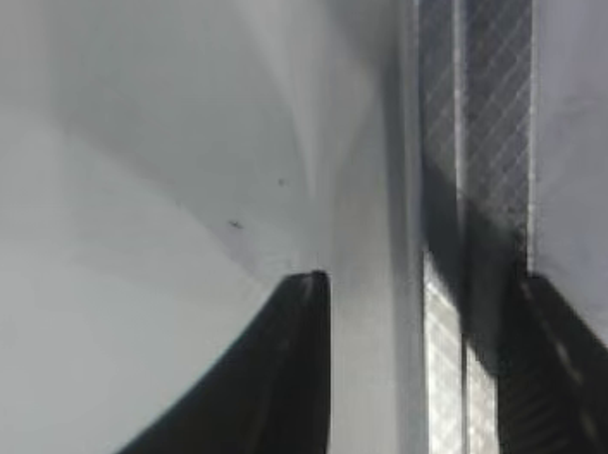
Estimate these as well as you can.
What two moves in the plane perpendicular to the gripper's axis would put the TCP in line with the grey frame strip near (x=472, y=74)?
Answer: 7 millimetres right, then 39 millimetres up
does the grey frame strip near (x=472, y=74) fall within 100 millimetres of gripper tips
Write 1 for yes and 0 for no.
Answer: 1
